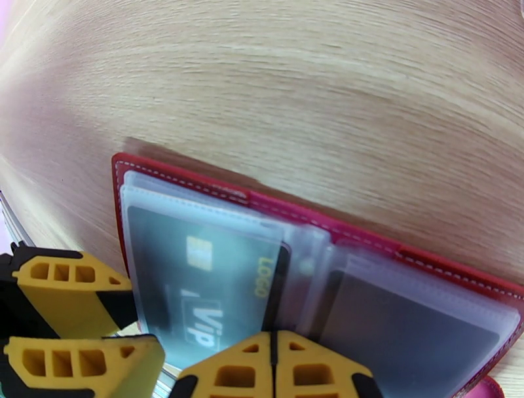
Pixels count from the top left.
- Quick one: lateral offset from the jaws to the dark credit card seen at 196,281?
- 1.1 inches left.
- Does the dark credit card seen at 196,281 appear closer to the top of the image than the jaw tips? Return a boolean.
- True.
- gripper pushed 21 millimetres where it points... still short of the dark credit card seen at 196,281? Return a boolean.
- False
